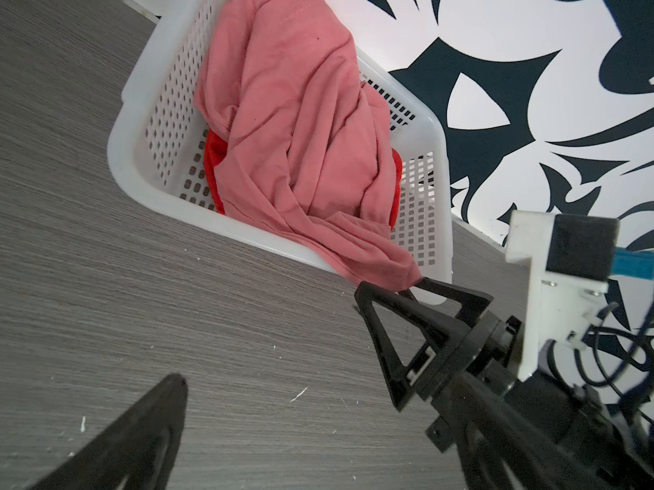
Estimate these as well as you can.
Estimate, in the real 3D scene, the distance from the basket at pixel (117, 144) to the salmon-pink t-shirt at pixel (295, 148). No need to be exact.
Close to 6 inches.
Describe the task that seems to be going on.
A robot arm seems to be moving a pink cloth into or out of a white basket.
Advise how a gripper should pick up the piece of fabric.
Pinch a loose fold and lift gently.
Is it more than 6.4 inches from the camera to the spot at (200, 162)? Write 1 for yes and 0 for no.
1
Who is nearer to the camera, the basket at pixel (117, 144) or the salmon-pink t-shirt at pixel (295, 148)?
The basket is closer.
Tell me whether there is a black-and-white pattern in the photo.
Yes, there is a bold black-and-white pattern at the upper right.
